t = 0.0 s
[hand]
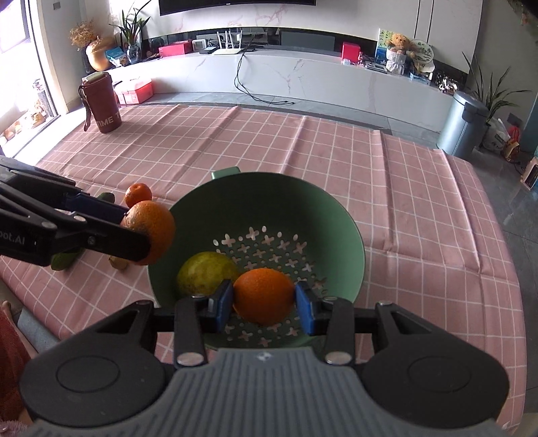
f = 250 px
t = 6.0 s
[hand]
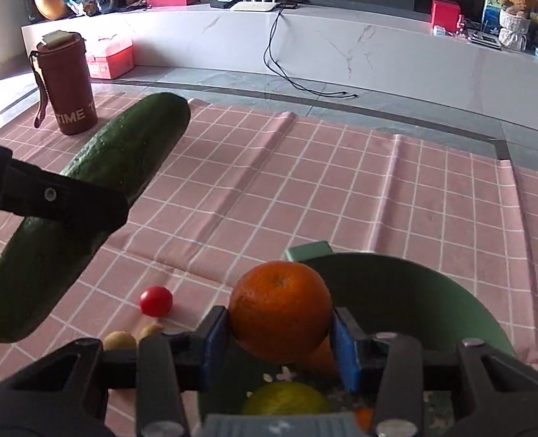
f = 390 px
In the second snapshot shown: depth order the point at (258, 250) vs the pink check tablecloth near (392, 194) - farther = The pink check tablecloth near (392, 194).
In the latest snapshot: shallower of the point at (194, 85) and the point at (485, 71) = The point at (485, 71).
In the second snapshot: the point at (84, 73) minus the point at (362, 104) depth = -1.01 meters.
